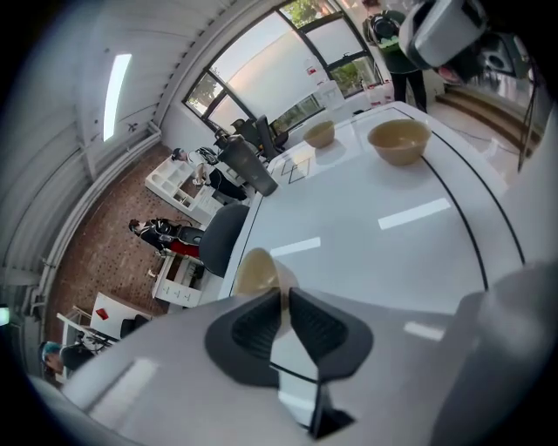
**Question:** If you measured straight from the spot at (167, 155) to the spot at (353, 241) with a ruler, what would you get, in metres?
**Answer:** 4.24 metres.

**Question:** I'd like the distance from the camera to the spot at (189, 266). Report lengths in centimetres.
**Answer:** 236 centimetres.

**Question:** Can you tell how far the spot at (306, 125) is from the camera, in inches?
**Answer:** 84 inches.

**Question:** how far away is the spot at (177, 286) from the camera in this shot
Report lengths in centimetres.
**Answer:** 172 centimetres.

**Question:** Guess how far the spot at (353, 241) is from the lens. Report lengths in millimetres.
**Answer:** 185 millimetres.

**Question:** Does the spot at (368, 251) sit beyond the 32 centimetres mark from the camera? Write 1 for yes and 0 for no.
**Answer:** 0

